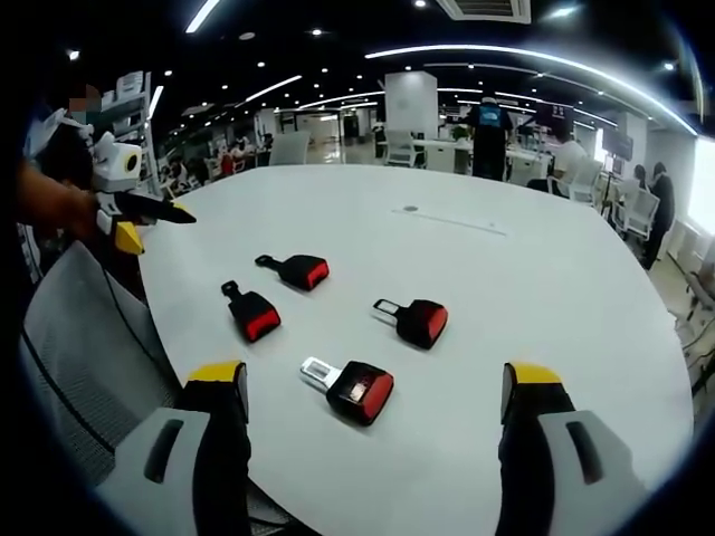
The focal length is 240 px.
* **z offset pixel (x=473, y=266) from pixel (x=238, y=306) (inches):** 4
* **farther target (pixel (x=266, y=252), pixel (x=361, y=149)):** pixel (x=361, y=149)
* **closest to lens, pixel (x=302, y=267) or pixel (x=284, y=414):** pixel (x=284, y=414)
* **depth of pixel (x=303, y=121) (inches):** 227
